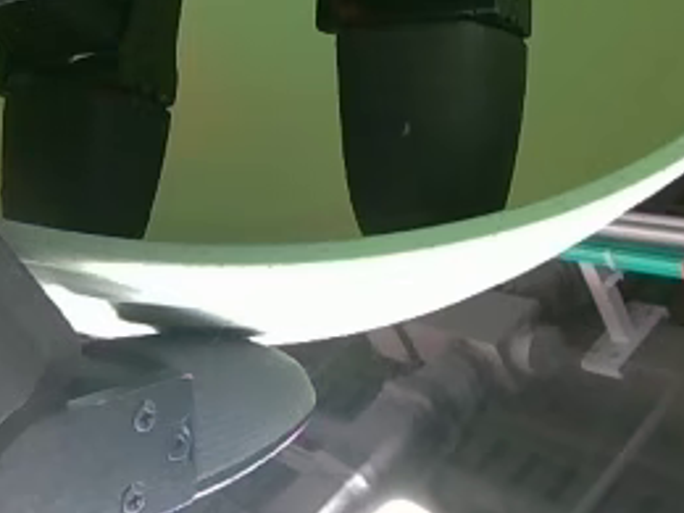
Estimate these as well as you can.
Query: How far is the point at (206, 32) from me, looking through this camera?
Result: ~0.21 m
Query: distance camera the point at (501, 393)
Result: ~4.47 m
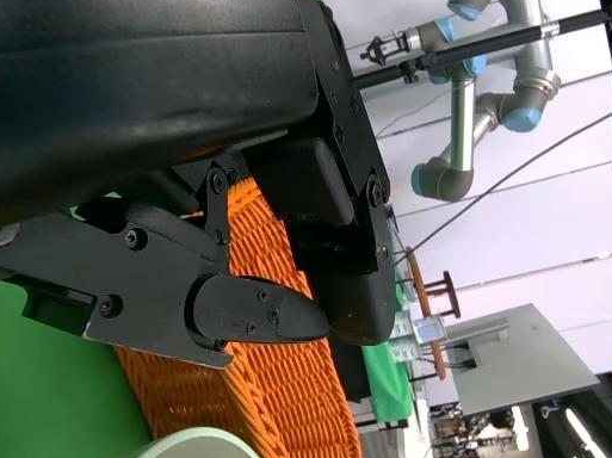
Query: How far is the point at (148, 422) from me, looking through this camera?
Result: ~0.29 m
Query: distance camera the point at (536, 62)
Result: ~1.69 m
